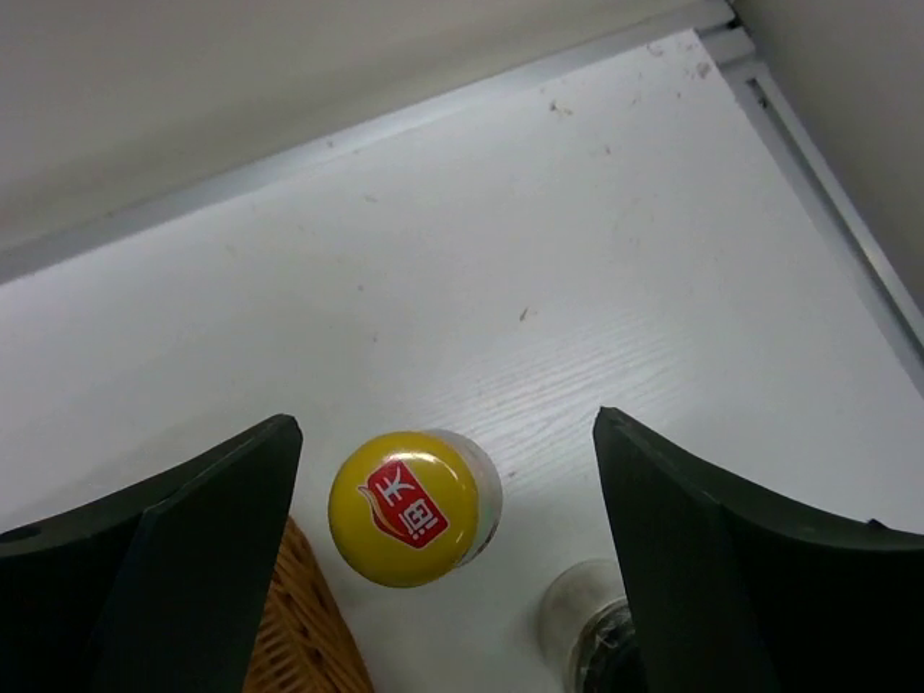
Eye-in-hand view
The physical length of the red label comes to roughly 1.8 cm.
The real width of the red label is roughly 1.2 cm.
The distance between the lens and the red label is 11.4 cm.
